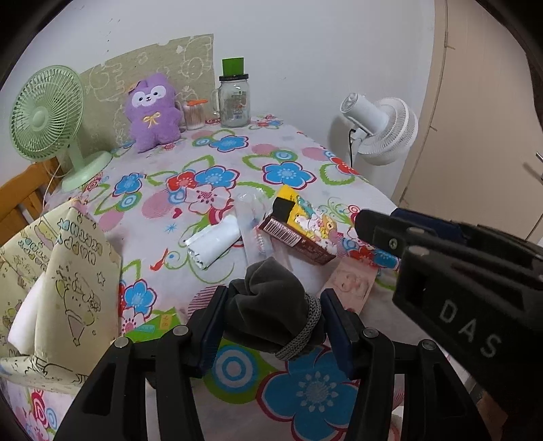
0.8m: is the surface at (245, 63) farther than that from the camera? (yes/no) no
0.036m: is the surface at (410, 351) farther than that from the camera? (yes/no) yes
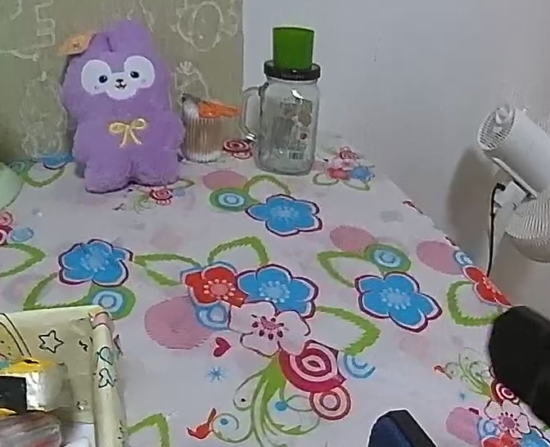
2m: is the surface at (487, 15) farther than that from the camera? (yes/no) no
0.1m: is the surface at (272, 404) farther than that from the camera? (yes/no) yes
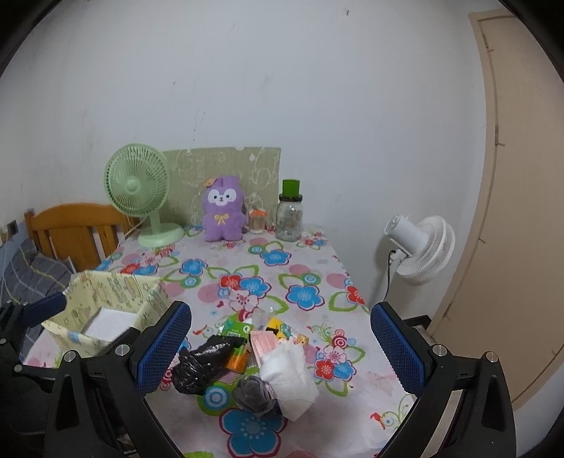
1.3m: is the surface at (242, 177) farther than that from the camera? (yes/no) no
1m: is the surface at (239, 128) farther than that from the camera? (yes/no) no
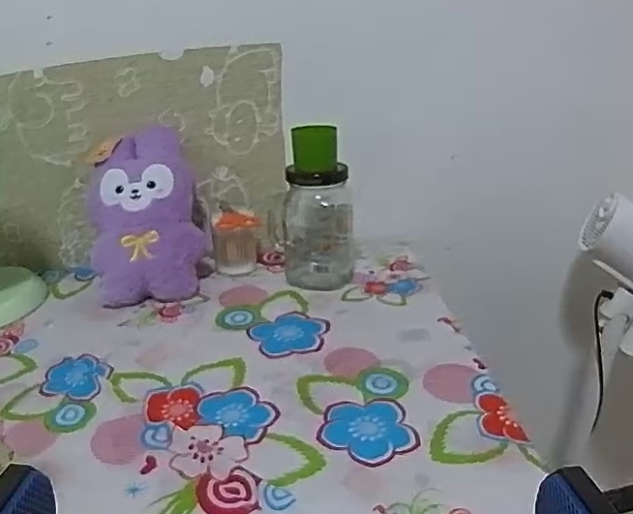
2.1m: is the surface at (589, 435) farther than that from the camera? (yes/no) no
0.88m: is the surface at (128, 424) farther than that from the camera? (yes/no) no
